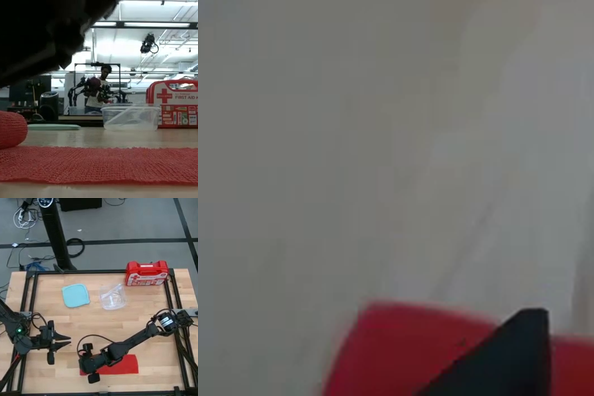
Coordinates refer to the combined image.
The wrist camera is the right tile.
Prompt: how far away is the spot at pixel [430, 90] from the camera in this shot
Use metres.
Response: approx. 0.190 metres

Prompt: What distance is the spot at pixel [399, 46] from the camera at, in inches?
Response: approx. 7.8 inches

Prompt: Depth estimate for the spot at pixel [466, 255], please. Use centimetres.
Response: approx. 16.9 centimetres

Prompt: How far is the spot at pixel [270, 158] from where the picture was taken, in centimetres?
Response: approx. 18.9 centimetres

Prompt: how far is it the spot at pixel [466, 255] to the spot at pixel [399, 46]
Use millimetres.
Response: approx. 62 millimetres

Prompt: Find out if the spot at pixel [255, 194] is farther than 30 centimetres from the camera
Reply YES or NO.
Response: NO

